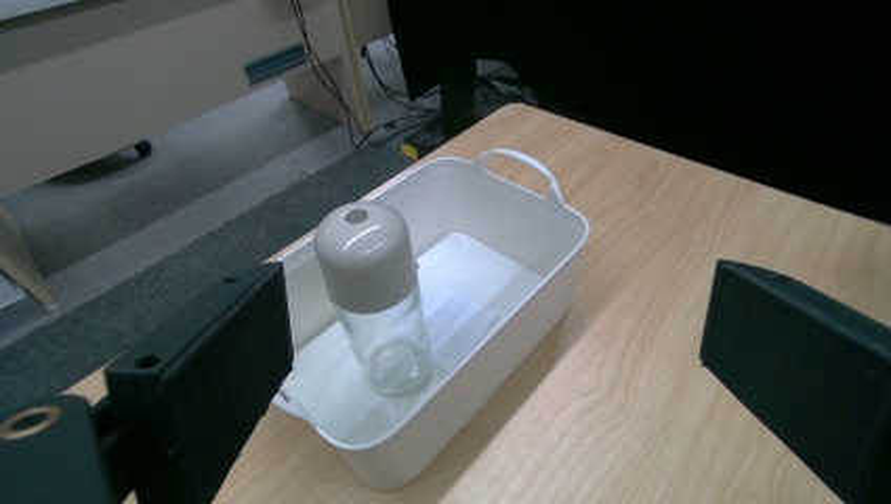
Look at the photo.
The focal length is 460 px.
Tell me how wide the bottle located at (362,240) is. 5 cm.
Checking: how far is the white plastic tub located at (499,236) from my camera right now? 46 cm.
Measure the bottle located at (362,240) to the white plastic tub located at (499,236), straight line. 22 cm.
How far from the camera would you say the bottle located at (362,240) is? 27 cm.
